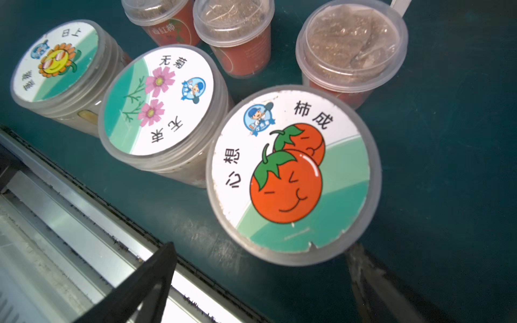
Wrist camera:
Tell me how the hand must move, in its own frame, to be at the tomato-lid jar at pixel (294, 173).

right: 0.016 metres / up: 0.041 metres / forward: 0.011 metres

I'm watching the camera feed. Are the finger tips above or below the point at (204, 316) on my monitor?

above

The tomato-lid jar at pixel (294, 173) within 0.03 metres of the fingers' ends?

no

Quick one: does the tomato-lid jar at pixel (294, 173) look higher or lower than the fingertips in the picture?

higher

